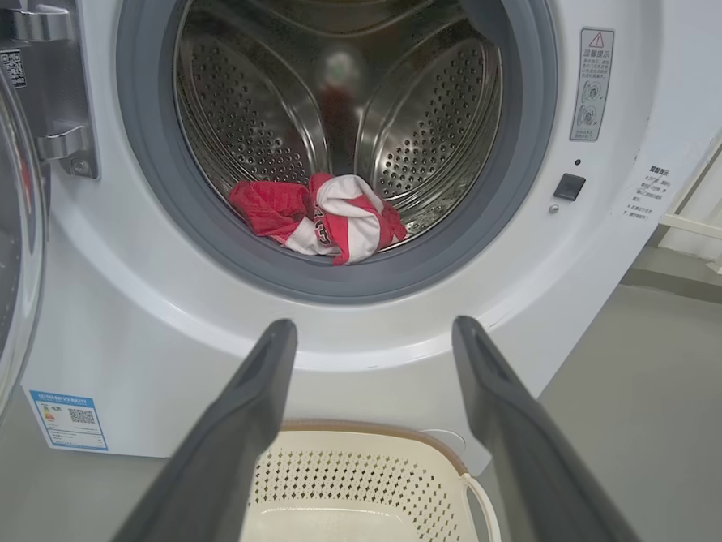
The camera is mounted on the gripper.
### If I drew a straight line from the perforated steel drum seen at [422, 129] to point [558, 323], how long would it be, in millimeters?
approx. 389 millimeters

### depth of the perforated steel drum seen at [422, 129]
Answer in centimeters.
approx. 65.0 centimeters

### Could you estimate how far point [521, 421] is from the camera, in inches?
approx. 2.7 inches

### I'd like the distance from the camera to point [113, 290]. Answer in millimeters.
approx. 357 millimeters

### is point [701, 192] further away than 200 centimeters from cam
nope

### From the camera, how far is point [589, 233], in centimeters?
approx. 35.5 centimeters

